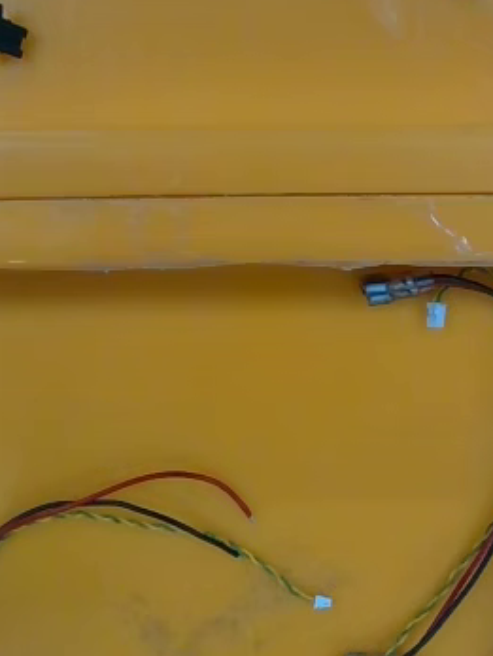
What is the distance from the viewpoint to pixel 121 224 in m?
0.18

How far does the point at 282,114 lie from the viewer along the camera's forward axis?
23.3 centimetres

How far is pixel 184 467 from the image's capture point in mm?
251

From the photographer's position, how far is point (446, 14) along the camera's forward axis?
8.92 inches

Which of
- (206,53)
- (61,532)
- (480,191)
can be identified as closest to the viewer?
(480,191)

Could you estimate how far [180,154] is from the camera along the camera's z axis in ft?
0.57

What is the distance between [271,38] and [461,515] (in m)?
0.17

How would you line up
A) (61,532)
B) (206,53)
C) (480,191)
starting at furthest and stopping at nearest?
(61,532) > (206,53) > (480,191)

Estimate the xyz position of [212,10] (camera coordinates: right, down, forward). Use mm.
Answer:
(-10, -93, 229)

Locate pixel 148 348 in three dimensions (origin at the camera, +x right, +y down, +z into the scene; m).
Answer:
(-0.032, 0.007, 0.246)

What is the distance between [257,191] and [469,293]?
9.9cm

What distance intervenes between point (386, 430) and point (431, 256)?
0.293ft

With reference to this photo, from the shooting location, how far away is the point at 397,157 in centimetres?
17.1

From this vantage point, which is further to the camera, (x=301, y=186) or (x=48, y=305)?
(x=48, y=305)

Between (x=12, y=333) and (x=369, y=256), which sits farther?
(x=12, y=333)

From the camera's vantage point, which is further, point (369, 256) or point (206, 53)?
point (206, 53)

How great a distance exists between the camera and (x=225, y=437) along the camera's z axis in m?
0.25

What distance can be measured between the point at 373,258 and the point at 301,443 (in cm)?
9.3

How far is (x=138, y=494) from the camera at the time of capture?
25.3 cm

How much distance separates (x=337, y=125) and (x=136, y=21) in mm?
66

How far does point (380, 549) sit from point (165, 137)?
0.16m

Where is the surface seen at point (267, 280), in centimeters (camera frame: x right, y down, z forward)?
(0.7, -1.5, 24.2)

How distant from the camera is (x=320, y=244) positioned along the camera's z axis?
175mm
